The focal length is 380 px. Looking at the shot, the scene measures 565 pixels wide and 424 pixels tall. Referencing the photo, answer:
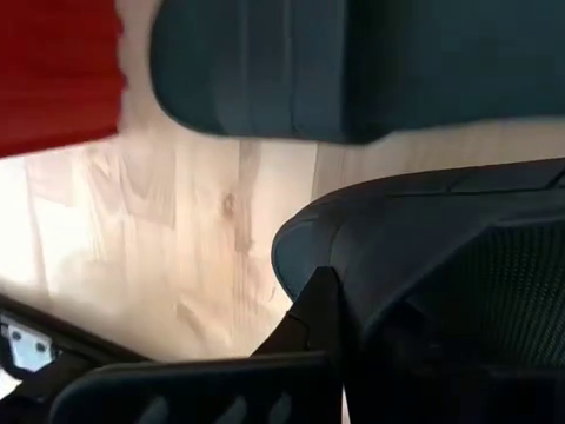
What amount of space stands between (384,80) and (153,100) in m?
0.155

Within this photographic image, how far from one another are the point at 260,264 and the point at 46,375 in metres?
0.183

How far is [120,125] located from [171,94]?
0.071m

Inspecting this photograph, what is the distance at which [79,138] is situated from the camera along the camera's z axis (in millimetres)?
242

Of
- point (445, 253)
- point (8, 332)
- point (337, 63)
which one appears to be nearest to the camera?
point (445, 253)

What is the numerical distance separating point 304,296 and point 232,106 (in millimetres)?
136

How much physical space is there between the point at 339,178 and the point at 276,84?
63 mm

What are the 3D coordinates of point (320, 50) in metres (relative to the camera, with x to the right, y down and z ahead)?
(0.016, -0.069, 0.161)

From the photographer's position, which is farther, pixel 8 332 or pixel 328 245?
pixel 8 332

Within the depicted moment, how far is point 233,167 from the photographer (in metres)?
0.242

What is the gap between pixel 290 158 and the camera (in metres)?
0.222

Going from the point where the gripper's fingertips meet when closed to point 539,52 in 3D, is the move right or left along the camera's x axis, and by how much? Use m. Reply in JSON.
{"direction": "right", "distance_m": 0.080}

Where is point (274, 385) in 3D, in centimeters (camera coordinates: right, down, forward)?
(-0.1, 1.6, 3.5)

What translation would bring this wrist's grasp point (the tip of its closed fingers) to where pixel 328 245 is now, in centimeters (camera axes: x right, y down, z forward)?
(-0.4, -0.9, 1.3)

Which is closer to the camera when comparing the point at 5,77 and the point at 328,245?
the point at 328,245

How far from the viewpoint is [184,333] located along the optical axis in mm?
313

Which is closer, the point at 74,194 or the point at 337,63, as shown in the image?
the point at 337,63

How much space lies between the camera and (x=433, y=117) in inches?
6.50

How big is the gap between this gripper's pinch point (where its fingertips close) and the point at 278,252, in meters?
0.071

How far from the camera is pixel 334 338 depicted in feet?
0.215

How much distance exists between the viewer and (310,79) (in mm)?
168

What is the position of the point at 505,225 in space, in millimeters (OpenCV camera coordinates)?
(47, 3, 76)

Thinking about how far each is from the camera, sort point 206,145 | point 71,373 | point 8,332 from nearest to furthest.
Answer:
1. point 206,145
2. point 71,373
3. point 8,332

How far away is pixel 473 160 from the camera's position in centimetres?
17.5

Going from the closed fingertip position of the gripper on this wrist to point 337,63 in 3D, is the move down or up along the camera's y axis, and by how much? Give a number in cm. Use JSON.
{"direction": "up", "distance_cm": 8.3}

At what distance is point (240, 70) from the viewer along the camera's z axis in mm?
186

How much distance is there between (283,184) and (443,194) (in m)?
0.140
